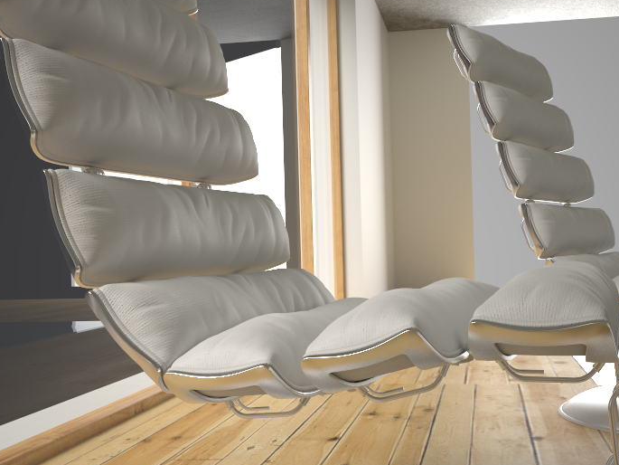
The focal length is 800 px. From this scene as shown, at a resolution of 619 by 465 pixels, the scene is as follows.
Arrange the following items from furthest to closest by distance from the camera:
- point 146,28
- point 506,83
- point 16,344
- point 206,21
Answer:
1. point 206,21
2. point 506,83
3. point 16,344
4. point 146,28

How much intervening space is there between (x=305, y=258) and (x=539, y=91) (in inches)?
88.9

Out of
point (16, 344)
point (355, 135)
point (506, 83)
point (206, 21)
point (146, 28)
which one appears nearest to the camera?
point (146, 28)

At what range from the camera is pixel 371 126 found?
20.1 ft

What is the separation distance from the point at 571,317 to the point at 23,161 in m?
1.32

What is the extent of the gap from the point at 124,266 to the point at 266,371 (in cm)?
25

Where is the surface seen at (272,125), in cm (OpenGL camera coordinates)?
(-17, 50, -374)

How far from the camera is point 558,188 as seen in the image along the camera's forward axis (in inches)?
80.4

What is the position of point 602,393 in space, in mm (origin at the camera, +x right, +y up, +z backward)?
(720, -394, -1931)

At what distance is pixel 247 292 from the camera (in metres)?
1.05

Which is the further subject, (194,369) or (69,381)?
(69,381)

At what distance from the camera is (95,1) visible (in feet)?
3.44

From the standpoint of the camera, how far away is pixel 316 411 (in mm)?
2095

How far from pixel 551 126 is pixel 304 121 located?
2.44 meters

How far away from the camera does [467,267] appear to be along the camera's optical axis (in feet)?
24.1

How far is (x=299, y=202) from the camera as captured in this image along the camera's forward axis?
4.25 m

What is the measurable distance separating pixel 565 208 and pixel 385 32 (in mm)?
5630

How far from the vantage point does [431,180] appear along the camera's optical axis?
24.3ft

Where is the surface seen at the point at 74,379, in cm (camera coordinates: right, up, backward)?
(-54, -34, -188)

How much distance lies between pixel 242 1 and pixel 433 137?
434 cm

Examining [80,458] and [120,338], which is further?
[80,458]

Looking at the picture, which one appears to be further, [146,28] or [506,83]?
[506,83]

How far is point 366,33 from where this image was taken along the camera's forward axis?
235 inches
